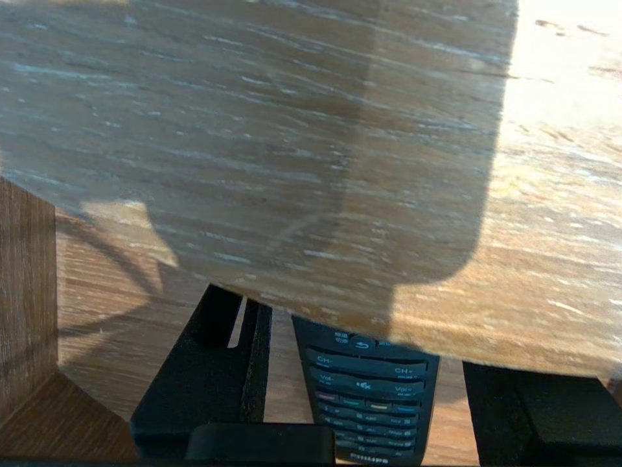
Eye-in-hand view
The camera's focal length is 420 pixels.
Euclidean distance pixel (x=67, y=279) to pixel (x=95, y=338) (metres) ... 0.03
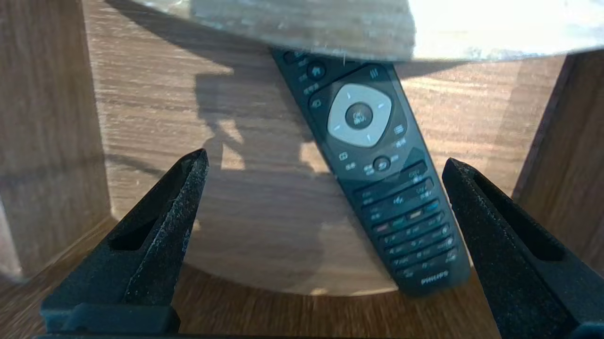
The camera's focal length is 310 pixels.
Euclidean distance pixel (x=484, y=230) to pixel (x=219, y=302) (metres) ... 0.16
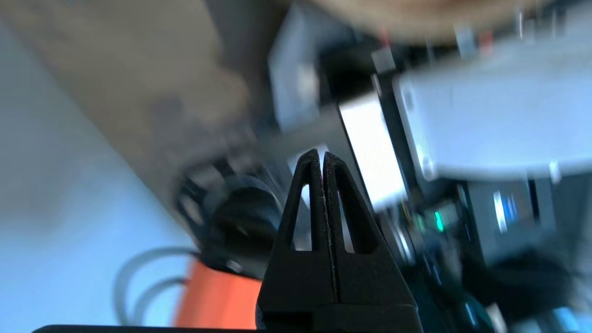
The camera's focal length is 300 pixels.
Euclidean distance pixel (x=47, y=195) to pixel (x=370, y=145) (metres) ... 0.58
